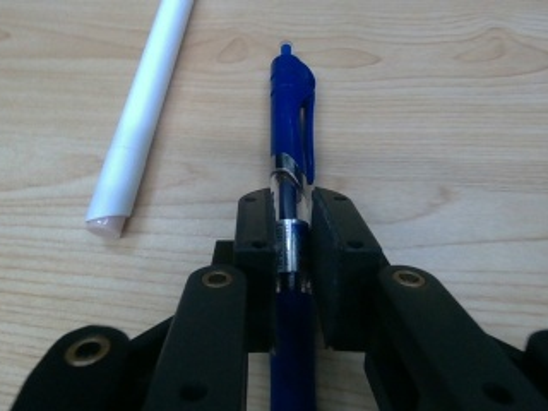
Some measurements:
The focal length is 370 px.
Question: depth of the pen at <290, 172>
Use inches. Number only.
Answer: 3.9

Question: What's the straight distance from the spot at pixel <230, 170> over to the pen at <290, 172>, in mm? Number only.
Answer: 35

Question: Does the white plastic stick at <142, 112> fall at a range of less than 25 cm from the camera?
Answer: Yes

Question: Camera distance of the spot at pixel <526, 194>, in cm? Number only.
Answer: 12.2

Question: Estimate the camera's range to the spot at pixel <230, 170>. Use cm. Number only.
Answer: 12.8

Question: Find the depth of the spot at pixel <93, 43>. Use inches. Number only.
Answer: 6.2

